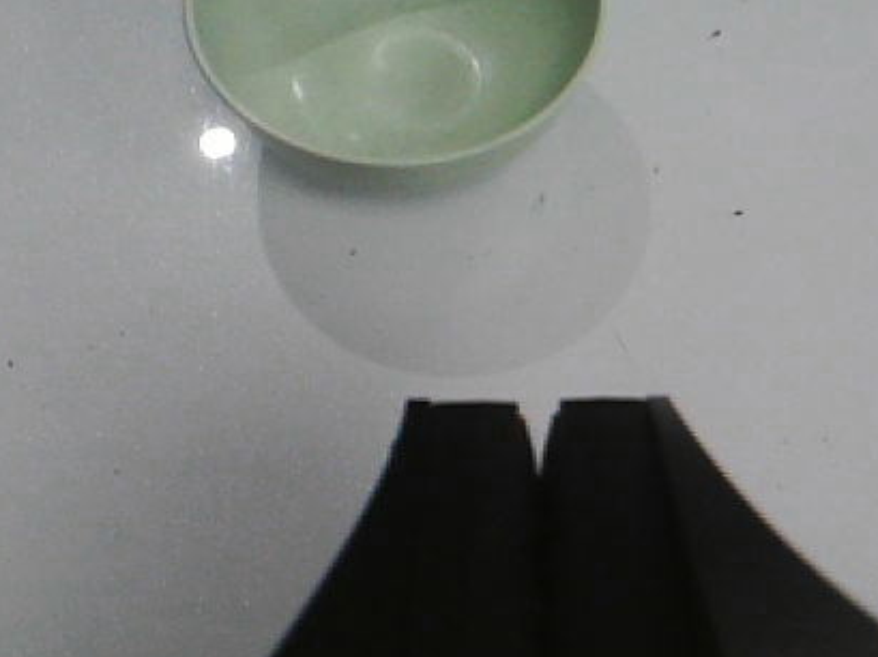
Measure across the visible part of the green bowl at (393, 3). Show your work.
Physical span: about 13.4 cm
Edge pixels: (187, 5), (600, 5)
Span in pixels = 600 - 187 = 413 px
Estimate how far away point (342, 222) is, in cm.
36.4
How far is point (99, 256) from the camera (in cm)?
35.1
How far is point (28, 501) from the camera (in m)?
0.311
